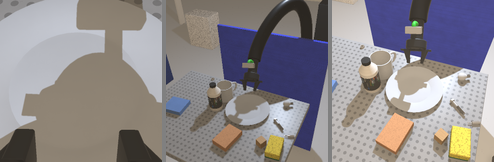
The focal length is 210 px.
Compare the depth of the spot at (38, 147) and the spot at (84, 37). Which is farther? Tell me briefly.
Probably the spot at (84, 37).
Estimate depth: the plate at pixel (77, 85). Tell me briefly.
Somewhere near 19.6cm.
How far is the spot at (154, 125) from me, looking through this camera? Tell me briefly.
Maybe 16.7cm.
what is distance of the spot at (8, 124) to the camera
Tell me briefly.
It's roughly 17.9cm from the lens.
